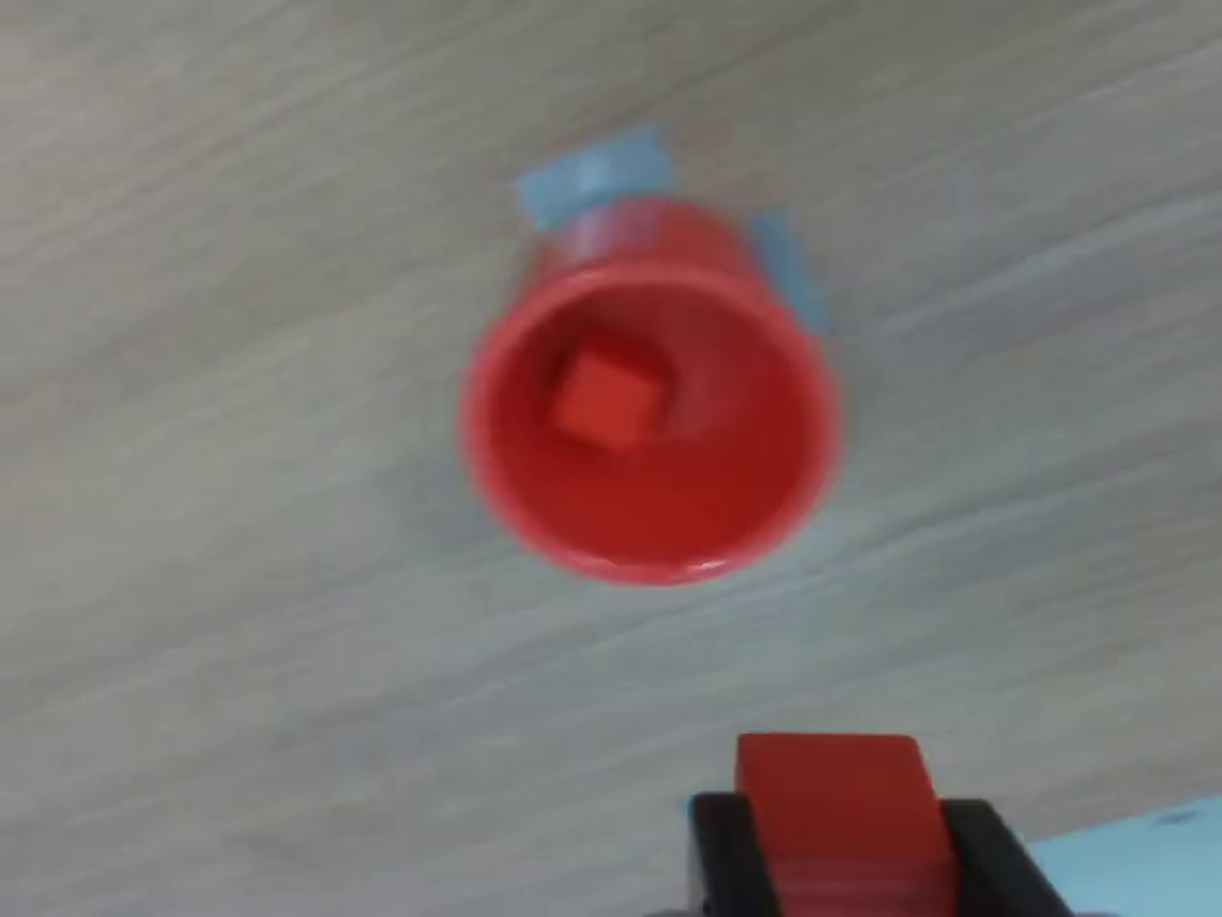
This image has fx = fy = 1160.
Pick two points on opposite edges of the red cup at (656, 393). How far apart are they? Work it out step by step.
True span ~ 9.0 cm
Endpoints: (490, 505), (784, 307)
Span in the image = sqrt((784 - 490)**2 + (505 - 307)**2) = 354 px
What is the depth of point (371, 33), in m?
0.316
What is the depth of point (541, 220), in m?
0.342
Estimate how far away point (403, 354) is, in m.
0.366
